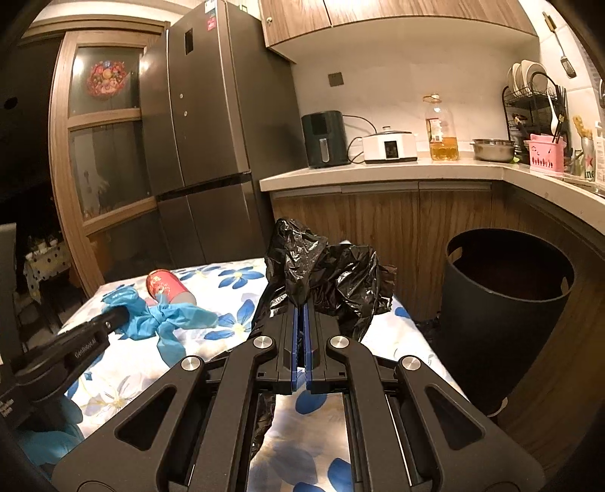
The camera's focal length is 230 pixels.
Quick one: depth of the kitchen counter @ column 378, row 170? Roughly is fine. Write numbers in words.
seventy-five centimetres
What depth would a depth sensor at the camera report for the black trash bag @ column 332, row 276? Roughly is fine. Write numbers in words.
thirteen centimetres
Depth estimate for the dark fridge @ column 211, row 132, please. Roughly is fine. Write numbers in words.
eighty-two centimetres
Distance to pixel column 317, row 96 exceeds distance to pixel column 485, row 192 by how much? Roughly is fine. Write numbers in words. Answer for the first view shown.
sixty-two centimetres
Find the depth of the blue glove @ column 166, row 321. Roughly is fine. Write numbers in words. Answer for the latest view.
nineteen centimetres
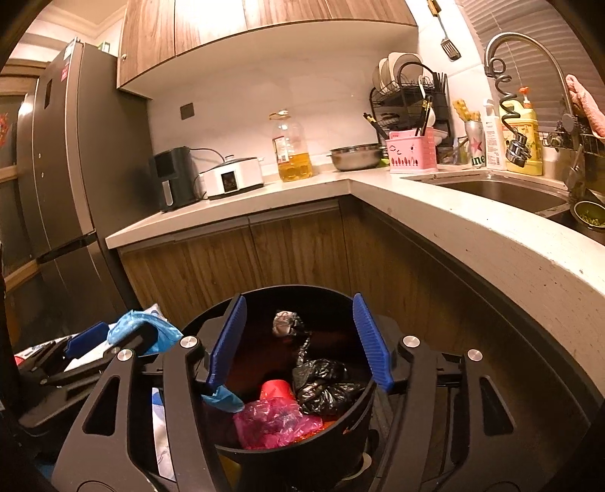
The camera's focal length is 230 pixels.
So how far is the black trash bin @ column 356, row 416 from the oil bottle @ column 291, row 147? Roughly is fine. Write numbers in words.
one hundred centimetres
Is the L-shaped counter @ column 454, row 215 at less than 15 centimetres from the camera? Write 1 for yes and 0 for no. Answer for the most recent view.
0
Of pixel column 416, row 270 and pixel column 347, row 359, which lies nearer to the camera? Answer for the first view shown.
pixel column 347, row 359
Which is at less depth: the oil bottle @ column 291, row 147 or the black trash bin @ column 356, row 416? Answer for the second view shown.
the black trash bin
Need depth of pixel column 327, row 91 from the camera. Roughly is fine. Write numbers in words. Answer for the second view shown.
one hundred eight centimetres
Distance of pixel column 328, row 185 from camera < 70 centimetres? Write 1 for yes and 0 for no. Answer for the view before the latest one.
0
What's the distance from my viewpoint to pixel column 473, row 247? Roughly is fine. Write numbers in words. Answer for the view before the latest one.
thirty-two centimetres
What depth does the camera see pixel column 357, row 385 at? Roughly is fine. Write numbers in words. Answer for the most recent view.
twenty-five centimetres
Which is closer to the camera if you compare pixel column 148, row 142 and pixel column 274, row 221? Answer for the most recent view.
pixel column 274, row 221
